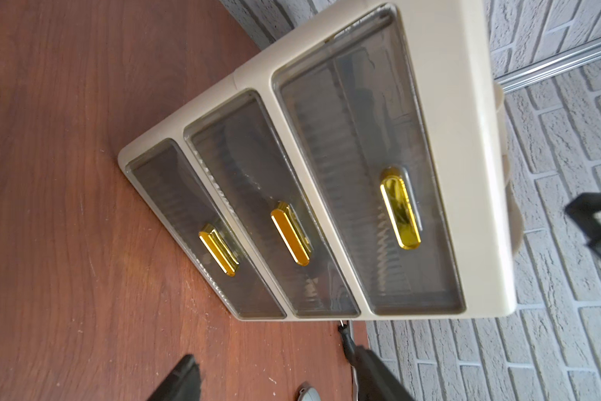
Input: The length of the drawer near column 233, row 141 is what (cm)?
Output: 18.8
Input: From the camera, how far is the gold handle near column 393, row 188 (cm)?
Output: 14.8
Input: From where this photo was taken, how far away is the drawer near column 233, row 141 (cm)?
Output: 17.6
